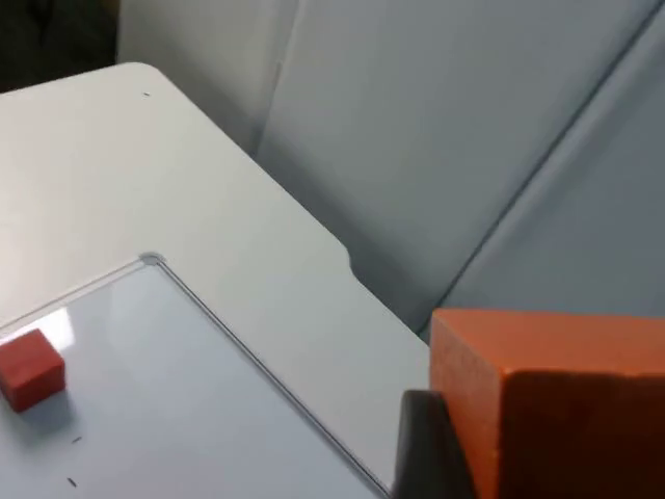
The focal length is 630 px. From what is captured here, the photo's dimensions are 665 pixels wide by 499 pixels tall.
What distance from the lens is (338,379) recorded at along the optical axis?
2.460 ft

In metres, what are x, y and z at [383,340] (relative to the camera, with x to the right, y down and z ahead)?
(0.067, 0.093, 0.811)

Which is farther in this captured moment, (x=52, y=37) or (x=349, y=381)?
(x=52, y=37)

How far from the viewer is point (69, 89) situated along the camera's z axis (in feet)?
3.072

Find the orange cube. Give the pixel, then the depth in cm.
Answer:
(551,400), 8.0 cm

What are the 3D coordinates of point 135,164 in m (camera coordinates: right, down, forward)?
(-0.271, -0.143, 0.880)

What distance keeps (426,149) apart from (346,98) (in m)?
0.142

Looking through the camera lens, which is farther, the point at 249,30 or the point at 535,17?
the point at 249,30

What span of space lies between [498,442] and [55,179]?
83.9 centimetres

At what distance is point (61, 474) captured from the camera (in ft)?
1.923

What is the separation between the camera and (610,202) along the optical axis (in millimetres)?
646

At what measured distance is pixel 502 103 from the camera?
27.12 inches

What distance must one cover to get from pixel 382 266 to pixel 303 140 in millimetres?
222

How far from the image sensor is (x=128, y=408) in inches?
25.43

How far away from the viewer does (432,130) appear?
77.0 centimetres

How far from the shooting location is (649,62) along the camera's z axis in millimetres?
569

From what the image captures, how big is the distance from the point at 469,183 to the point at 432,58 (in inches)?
5.92
